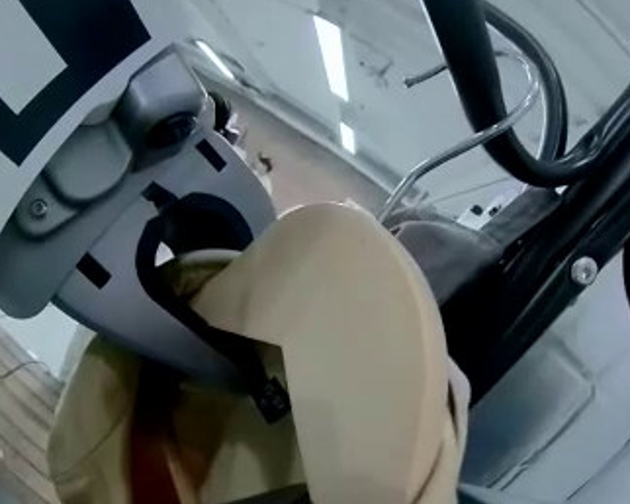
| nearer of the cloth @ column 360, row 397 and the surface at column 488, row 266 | cloth @ column 360, row 397 |
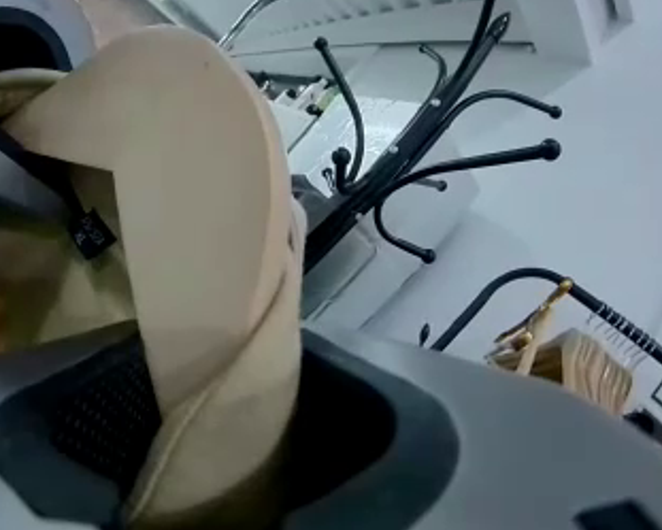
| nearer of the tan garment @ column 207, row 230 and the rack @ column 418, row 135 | tan garment |
